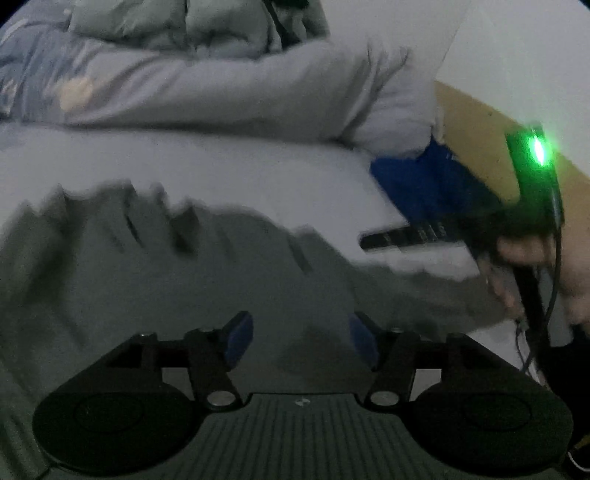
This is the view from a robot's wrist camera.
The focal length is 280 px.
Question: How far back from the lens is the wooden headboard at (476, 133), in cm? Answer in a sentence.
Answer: The z-distance from the camera to the wooden headboard at (476, 133) is 83.1 cm.

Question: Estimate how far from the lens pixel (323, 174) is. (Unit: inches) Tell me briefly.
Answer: Pixel (323, 174) appears at a camera distance of 20.3 in.

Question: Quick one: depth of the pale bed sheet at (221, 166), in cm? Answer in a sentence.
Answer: The pale bed sheet at (221, 166) has a depth from the camera of 41.3 cm.

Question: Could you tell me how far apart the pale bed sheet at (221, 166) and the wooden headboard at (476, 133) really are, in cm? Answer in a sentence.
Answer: The distance from the pale bed sheet at (221, 166) to the wooden headboard at (476, 133) is 93.9 cm.

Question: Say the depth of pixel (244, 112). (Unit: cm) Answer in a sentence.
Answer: From the viewpoint of this photo, pixel (244, 112) is 46.2 cm away.

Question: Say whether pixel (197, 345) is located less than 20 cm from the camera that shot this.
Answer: yes

